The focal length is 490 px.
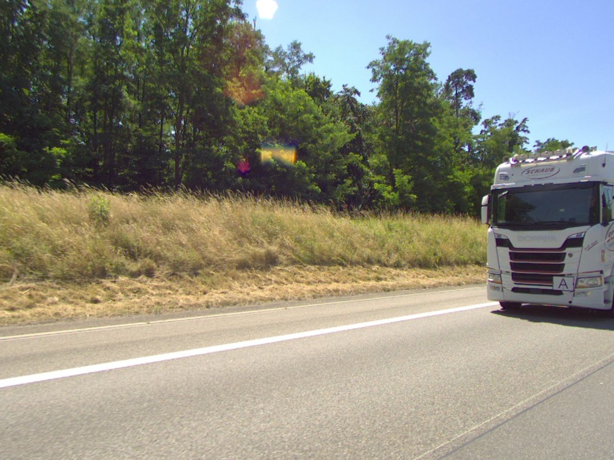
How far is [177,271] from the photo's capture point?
13.2 meters

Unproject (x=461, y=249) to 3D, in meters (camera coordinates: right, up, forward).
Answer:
(7.80, -0.99, 26.22)

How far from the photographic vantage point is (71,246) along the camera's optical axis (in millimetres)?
11741

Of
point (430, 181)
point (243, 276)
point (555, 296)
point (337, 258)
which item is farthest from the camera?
point (430, 181)

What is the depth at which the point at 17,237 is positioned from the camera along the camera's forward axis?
36.9ft

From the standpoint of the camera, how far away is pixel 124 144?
2528 cm

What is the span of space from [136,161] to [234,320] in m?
18.0

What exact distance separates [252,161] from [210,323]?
21.4 meters

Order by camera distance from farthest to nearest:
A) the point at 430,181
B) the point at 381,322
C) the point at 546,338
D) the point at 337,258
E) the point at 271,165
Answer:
the point at 430,181 > the point at 271,165 > the point at 337,258 > the point at 381,322 > the point at 546,338

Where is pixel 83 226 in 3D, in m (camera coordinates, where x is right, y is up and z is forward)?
(-5.98, 0.11, 12.39)

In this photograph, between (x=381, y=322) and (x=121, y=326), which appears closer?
(x=121, y=326)

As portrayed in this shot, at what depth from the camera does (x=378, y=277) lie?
60.7 ft

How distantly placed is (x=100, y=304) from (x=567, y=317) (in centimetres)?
1015

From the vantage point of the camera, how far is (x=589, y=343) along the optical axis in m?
8.15

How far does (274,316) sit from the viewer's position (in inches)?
417

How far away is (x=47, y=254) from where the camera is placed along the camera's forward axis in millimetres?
11040

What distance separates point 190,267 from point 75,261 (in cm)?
327

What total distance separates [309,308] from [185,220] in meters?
5.80

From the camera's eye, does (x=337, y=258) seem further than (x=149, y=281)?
Yes

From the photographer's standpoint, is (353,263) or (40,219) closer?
(40,219)

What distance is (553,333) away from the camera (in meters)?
9.20

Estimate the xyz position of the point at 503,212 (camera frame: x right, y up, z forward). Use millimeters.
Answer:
(4832, 393, 12942)

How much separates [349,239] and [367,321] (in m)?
9.98
